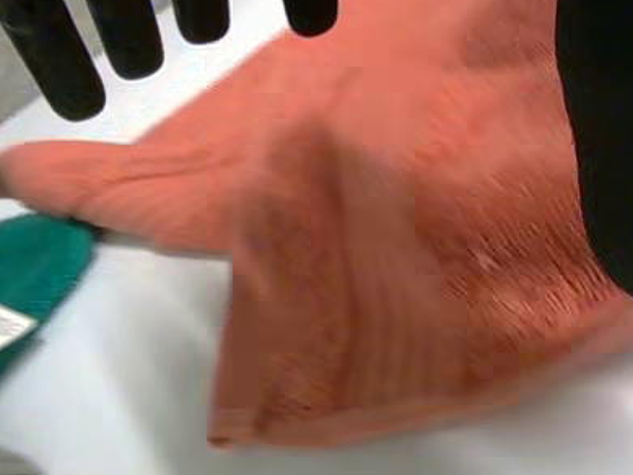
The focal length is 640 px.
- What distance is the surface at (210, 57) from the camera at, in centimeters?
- The camera is 46.2cm from the surface at (210, 57).
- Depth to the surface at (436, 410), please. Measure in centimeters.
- It's 16.3cm away.
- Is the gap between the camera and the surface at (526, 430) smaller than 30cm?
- Yes
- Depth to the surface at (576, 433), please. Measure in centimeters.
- 14.8cm or so.
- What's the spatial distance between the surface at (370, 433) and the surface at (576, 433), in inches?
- The distance is about 2.0in.
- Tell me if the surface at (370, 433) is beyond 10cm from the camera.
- Yes
